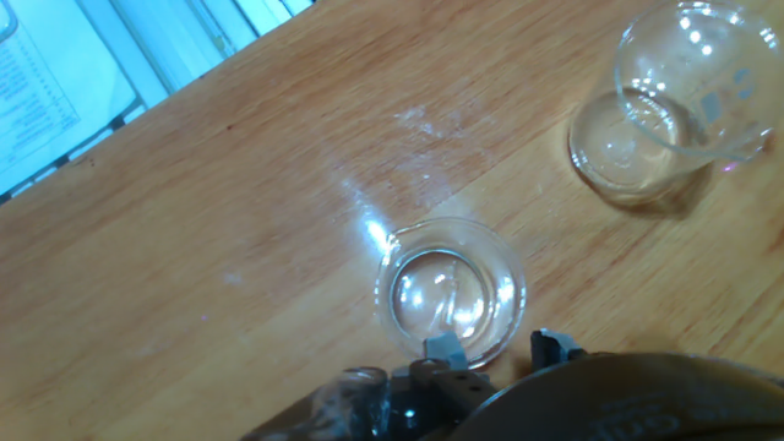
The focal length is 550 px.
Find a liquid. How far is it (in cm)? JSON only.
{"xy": [439, 300], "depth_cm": 34.4}
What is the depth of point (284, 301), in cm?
35.2
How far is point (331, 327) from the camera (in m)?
0.348
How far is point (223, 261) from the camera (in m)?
0.358
